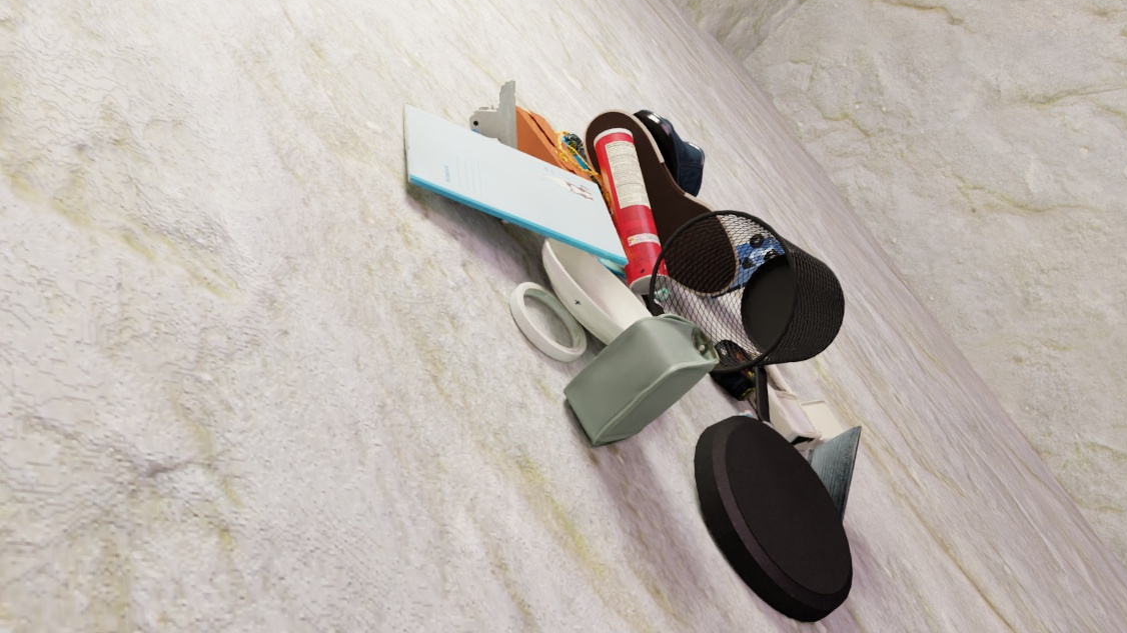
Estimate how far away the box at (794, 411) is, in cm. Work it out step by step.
Edge pixels: (753, 375), (828, 440)
Real size across the line of sight ≈ 13.8 cm
Apparent size = √((828 - 753)² + (440 - 375)²) = 99 px
Focal length ≈ 920 px
Depth = focal length × real size / apparent size = 920 × 13.8 / 99 = 128.2 cm
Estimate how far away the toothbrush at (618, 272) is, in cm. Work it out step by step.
Edge pixels: (597, 261), (669, 277)
Real size across the line of sight ≈ 9.3 cm
Apparent size = √((669 - 597)² + (277 - 261)²) = 74 px
Depth = focal length × real size / apparent size = 920 × 9.3 / 74 = 115.6 cm
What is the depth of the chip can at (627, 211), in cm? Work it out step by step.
Edge pixels: (605, 130), (647, 293)
Real size across the line of sight ≈ 21.2 cm
Apparent size = √((647 - 605)² + (293 - 130)²) = 168 px
Depth = focal length × real size / apparent size = 920 × 21.2 / 168 = 116.1 cm
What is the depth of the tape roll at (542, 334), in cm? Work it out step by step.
Edge pixels: (515, 288), (576, 359)
Real size across the line of sight ≈ 9.4 cm
Apparent size = √((576 - 515)² + (359 - 288)²) = 94 px
Depth = focal length × real size / apparent size = 920 × 9.4 / 94 = 92.0 cm
